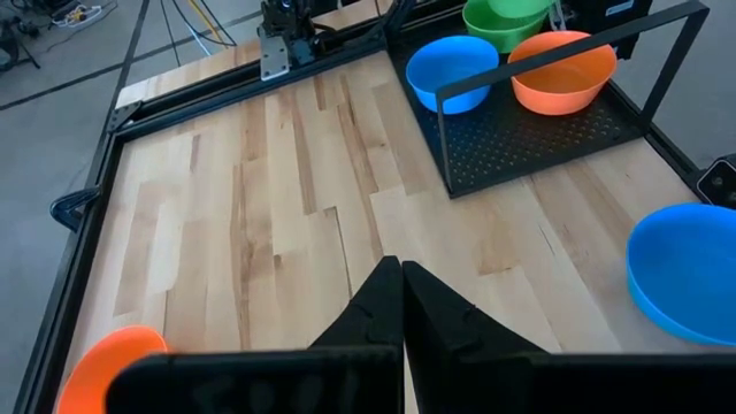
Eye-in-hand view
(1) So is point (468,128) further from the camera than 800 millimetres, would you say? Reply YES or NO.
Solution: NO
(2) Can you measure point (505,75) to point (78,58)?
Solution: 3948 millimetres
(3) Could you tell me how far apart point (468,128) and point (122,258) really are?
Solution: 504 millimetres
